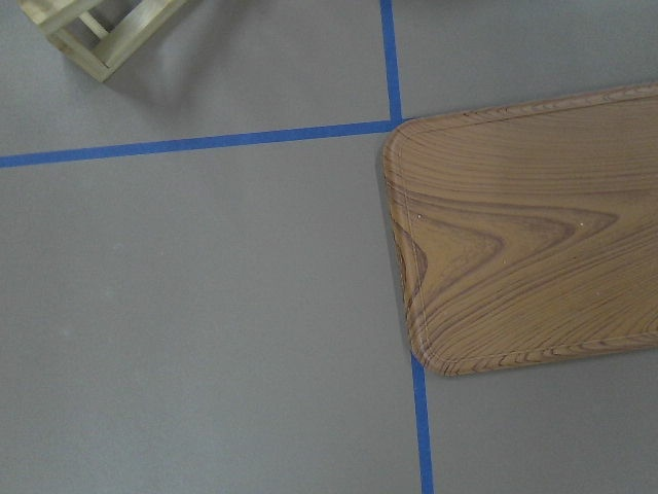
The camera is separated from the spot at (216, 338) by 41.1 centimetres.
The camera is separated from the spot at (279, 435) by 40.7 centimetres.
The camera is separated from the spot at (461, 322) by 39.1 centimetres.
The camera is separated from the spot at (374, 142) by 41.0 centimetres.
